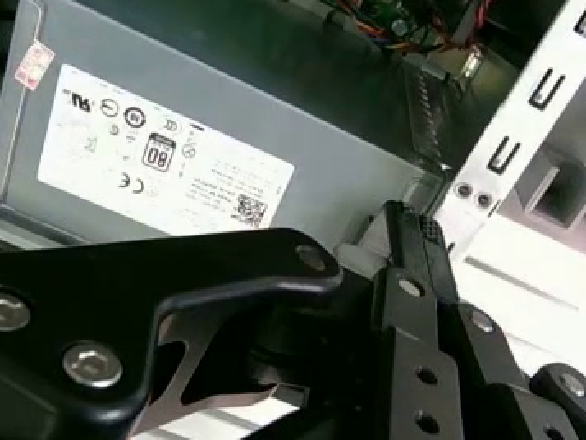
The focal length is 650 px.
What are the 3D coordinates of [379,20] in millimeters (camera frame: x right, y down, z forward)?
(43, -98, 327)

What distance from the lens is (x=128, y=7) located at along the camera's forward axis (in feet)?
0.718

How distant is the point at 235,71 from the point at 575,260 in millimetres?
274

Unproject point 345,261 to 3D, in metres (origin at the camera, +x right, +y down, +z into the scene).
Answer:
(0.011, 0.009, 0.132)

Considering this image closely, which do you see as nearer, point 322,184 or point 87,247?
point 87,247

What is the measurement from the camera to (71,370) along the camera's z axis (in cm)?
7.3

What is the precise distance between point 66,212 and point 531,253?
0.278m

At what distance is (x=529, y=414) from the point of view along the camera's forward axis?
9.1 centimetres

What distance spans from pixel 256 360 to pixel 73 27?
13.8 cm

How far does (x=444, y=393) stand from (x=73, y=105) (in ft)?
0.545

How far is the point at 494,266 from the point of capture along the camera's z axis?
1.314ft

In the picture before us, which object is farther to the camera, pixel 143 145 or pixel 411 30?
pixel 411 30

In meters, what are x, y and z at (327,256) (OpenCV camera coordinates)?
(0.007, 0.007, 0.123)

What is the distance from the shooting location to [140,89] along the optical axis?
0.691 ft

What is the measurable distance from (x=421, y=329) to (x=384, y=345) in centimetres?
1.5

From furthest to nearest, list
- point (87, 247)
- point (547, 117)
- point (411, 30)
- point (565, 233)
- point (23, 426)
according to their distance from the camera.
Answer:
point (565, 233) → point (411, 30) → point (547, 117) → point (87, 247) → point (23, 426)

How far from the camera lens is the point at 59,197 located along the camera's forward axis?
231 millimetres

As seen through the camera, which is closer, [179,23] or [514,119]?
[514,119]

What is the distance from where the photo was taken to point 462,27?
189mm

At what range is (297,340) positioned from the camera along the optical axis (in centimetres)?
11.3

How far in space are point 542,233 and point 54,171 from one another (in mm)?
281

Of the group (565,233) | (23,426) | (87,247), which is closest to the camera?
(23,426)

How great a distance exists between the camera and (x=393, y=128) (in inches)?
9.23
